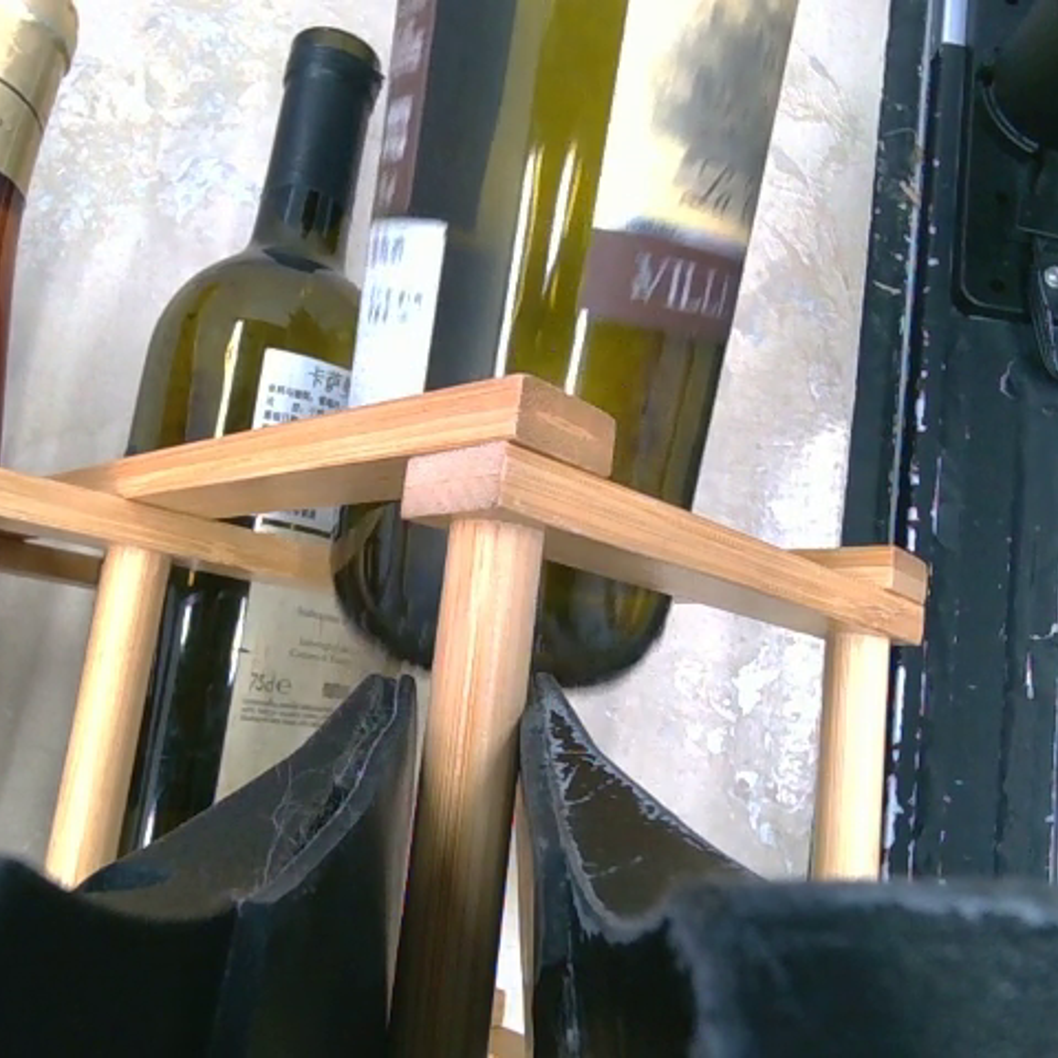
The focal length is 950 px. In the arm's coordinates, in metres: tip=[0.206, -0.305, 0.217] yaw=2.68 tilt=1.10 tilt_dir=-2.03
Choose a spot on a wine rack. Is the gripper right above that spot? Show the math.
Wine rack: pixel (488, 452)
Going straight down, the gripper lands at: (462, 698)
Error right in the picture ≈ 0.005 m
Error up in the picture ≈ 0.028 m
Picture right, in the arm's axes = (cos(yaw), sin(yaw)) = (cos(2.68), sin(2.68)) = (-0.895, 0.445)
Picture up, in the arm's axes = (-sin(yaw), cos(yaw)) = (-0.445, -0.895)
Move = error right × picture right + error up × picture up = 0.005 × (-0.895, 0.445) + 0.028 × (-0.445, -0.895) = (-0.017, -0.023) m
New position = tip + move = (0.206, -0.305) + (-0.017, -0.023) = (0.189, -0.328) m
Distance to move = √((-0.017)² + (-0.023)²) = 0.029 m
Lined up (within 0.02 m)? 0.029 ≥ 0.02, so no
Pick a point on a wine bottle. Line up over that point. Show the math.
Wine bottle: pixel (261, 662)
Going straight down, the gripper lands at: (462, 698)
Error right in the picture ≈ -0.053 m
Error up in the picture ≈ 0.017 m
Picture right, in the arm's axes = (cos(yaw), sin(yaw)) = (cos(2.68), sin(2.68)) = (-0.895, 0.445)
Picture up, in the arm's axes = (-sin(yaw), cos(yaw)) = (-0.445, -0.895)
Move = error right × picture right + error up × picture up = -0.053 × (-0.895, 0.445) + 0.017 × (-0.445, -0.895) = (0.040, -0.039) m
New position = tip + move = (0.206, -0.305) + (0.040, -0.039) = (0.246, -0.344) m
Distance to move = √(0.040² + (-0.039)²) = 0.056 m
Lined up before the move (within 0.02 m)? 0.056 ≥ 0.02, so no
